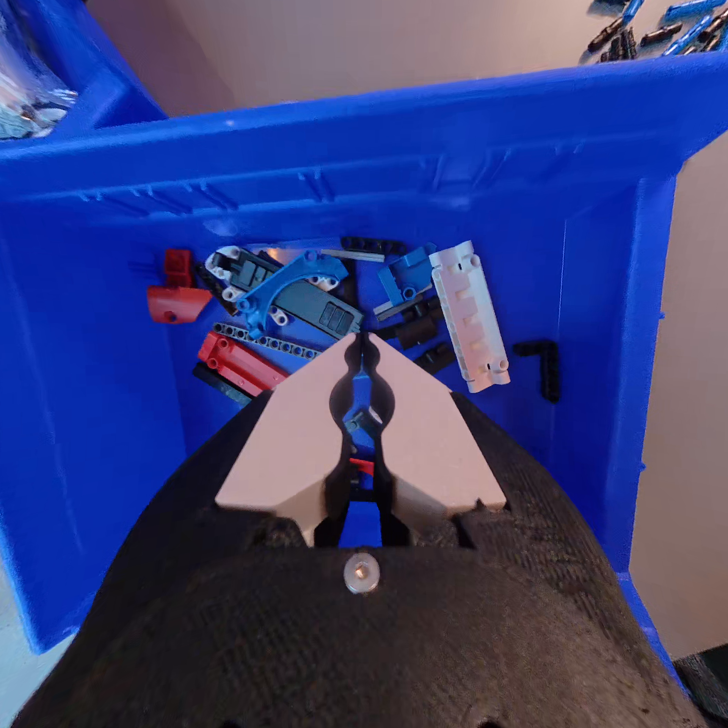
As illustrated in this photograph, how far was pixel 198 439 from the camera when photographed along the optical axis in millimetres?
228

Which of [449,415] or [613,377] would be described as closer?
[449,415]

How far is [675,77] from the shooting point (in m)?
0.081

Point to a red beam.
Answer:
(240, 362)

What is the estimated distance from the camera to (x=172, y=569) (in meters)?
0.054

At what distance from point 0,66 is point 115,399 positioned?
7.36 inches

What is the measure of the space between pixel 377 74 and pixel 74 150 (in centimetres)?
15.9

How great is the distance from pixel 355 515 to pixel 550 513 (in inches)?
6.97

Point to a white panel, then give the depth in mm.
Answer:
(468, 315), 187 mm

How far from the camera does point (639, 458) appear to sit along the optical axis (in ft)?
0.493

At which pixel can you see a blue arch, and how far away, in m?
[291,275], 0.185 m

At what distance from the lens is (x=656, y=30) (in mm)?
155

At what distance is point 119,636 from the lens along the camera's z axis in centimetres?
4.6

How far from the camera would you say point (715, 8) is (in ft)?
0.501

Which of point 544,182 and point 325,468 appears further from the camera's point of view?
point 544,182

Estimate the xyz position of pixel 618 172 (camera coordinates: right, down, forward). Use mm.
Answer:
(104, -78, 124)

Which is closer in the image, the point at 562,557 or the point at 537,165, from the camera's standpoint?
the point at 562,557

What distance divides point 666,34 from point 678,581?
0.328 meters

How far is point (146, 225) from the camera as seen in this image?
0.160m

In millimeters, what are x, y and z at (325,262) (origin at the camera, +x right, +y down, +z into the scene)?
(-23, -61, 183)

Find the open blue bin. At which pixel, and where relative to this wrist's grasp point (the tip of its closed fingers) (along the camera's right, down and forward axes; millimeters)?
(354,130), offset (-3, -59, -57)
